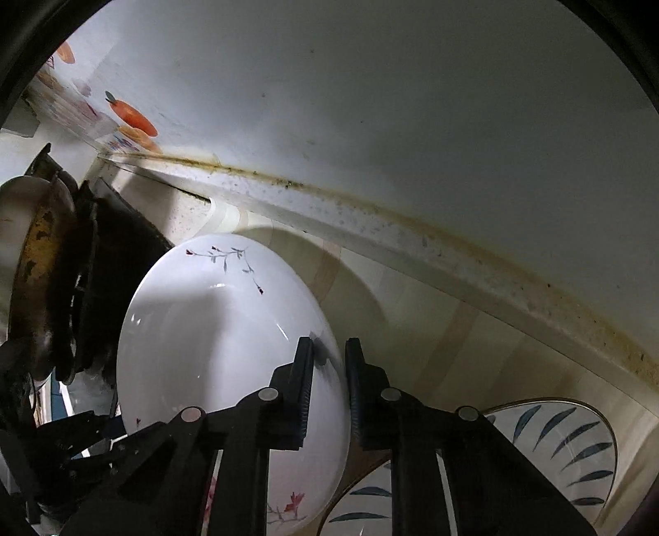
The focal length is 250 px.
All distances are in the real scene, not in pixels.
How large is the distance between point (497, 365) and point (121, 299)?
0.341m

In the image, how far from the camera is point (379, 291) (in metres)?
0.129

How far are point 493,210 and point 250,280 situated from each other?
0.129 meters

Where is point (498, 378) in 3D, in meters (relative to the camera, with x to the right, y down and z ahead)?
(0.084, 0.049, 0.098)

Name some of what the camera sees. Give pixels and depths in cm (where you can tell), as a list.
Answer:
- floral plate (231, 359): 14.8 cm
- blue-leaf patterned plate (569, 445)
- worktop (433, 330): 11.6 cm
- stained wall (371, 103): 4.9 cm

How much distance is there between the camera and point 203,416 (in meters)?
0.063

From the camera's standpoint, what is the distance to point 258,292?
14.3cm

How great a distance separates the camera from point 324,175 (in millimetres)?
97

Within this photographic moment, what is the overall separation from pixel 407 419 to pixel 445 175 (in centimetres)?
7.0

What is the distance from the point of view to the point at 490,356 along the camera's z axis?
102mm

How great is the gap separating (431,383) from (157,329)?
19.4cm

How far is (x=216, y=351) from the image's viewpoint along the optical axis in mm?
153

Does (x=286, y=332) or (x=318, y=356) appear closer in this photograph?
(x=318, y=356)

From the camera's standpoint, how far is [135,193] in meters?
0.286

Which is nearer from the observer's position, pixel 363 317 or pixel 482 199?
pixel 482 199

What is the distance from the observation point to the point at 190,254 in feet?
0.509

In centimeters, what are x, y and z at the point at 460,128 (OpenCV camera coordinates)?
(2.9, -3.3, 4.3)

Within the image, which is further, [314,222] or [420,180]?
[314,222]
